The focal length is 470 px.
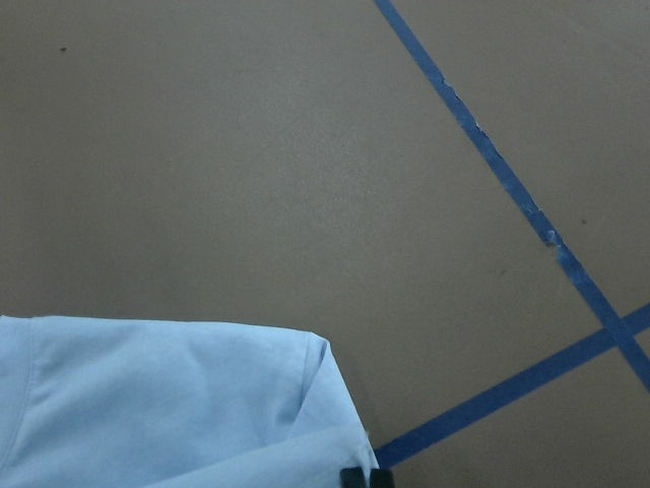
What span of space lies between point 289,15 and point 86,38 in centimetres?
14.4

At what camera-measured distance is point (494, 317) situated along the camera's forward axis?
0.797ft

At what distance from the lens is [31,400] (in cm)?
23.9

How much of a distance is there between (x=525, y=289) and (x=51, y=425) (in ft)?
0.825

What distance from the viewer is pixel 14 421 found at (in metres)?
0.235

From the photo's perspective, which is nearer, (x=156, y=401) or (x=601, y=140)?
(x=156, y=401)

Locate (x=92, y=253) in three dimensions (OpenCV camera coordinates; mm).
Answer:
(-134, 6, 269)

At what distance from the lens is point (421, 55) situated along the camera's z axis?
30.9cm

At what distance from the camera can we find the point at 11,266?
26.8cm

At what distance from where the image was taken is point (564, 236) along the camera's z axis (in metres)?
0.257

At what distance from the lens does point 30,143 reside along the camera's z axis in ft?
0.982

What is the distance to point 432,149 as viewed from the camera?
0.282 m

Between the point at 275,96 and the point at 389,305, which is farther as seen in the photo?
the point at 275,96

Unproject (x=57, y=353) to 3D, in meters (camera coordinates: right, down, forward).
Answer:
(-0.142, 0.058, 0.247)

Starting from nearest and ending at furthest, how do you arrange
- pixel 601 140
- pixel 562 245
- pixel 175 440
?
1. pixel 175 440
2. pixel 562 245
3. pixel 601 140

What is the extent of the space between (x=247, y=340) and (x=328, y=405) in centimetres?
5.5

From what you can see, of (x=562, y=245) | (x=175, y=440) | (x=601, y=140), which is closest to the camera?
(x=175, y=440)

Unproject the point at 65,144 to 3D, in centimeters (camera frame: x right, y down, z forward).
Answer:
(-16.6, -6.2, 29.8)

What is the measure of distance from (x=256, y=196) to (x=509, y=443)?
18.5 cm

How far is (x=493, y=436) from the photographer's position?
0.729 ft

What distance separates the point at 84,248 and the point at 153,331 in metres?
0.068

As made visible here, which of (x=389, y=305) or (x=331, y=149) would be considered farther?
(x=331, y=149)

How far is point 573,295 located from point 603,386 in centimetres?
4.6
